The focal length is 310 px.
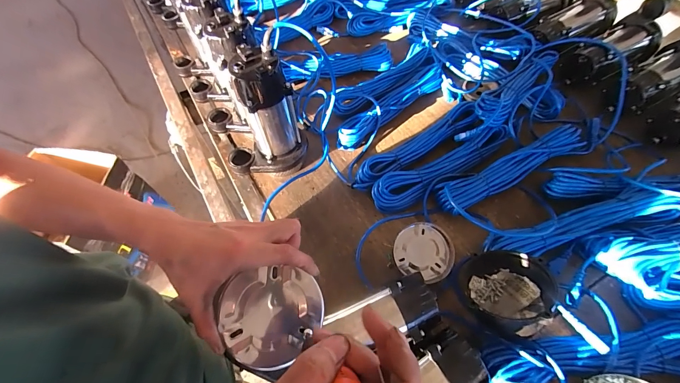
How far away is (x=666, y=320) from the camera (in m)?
0.51

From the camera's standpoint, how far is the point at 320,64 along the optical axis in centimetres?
86.5

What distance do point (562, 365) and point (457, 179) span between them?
34.3 centimetres

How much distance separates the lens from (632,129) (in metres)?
0.72

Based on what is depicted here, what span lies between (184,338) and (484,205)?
1.911 ft

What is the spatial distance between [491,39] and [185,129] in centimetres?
88.7

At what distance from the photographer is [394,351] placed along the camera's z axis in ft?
0.56

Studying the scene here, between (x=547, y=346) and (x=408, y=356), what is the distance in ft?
1.47

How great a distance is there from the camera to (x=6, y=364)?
20.6cm

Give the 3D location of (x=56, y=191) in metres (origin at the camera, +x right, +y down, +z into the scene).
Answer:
(-0.289, 0.000, 0.315)

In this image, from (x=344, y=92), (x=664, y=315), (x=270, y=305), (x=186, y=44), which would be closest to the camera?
(x=270, y=305)

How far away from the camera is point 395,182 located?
0.63m

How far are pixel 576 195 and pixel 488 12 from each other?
0.64 m

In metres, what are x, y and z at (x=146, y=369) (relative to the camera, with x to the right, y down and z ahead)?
(-0.189, 0.174, 0.302)

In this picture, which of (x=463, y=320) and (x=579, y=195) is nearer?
(x=463, y=320)

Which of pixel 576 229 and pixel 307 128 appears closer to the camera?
pixel 576 229

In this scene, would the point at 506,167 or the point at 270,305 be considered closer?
the point at 270,305

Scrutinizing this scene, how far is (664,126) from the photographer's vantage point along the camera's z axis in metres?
0.69

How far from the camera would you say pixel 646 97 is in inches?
28.01

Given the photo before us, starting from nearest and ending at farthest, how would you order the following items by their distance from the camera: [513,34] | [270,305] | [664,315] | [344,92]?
1. [270,305]
2. [664,315]
3. [344,92]
4. [513,34]

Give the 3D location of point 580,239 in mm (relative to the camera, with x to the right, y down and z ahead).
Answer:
(446, 89, 572)

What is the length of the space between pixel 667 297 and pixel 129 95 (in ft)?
8.97

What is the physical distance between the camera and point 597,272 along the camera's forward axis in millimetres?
571
